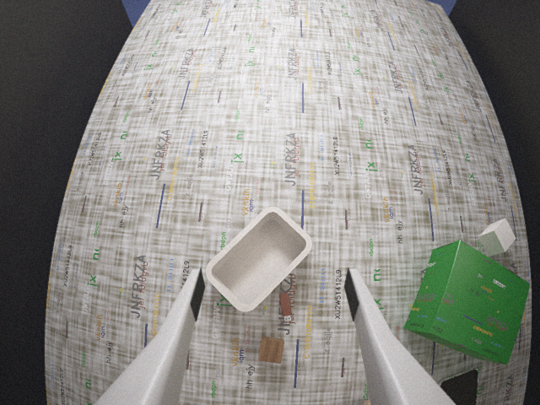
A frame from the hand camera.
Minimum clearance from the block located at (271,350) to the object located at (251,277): 3.6 cm
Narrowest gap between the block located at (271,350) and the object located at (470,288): 16.0 cm
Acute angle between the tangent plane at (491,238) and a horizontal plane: 90 degrees
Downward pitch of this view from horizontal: 71 degrees
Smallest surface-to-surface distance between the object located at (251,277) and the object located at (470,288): 16.5 cm
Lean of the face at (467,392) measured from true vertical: 90 degrees
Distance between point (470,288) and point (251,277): 27.4 cm
